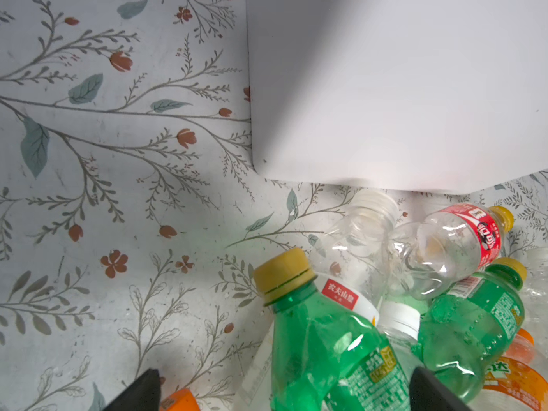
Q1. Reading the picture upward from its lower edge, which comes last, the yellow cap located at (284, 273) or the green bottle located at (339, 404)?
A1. The yellow cap

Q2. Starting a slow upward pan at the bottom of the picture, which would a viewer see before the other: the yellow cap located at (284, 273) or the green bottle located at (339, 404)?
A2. The green bottle

